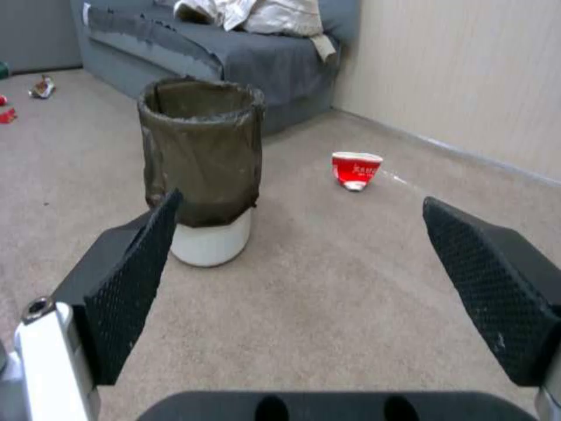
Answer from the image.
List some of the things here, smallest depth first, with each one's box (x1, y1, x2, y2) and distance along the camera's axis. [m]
1. trash can: [138, 78, 265, 267]; 0.496 m
2. red paper cup: [332, 152, 383, 191]; 0.929 m
3. gray sofa: [71, 0, 358, 134]; 1.279 m
4. crumpled snack wrapper: [29, 75, 56, 99]; 1.398 m

